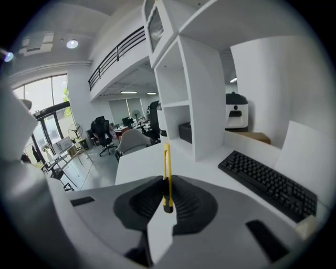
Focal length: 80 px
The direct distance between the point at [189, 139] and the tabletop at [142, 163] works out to 29.3 centimeters.
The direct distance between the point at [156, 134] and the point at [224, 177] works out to 160.0 centimeters.
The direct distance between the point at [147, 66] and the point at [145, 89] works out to 223.3 centimeters.
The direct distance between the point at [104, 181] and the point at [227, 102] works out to 240.2 centimeters.
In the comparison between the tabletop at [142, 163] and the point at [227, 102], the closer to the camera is the tabletop at [142, 163].
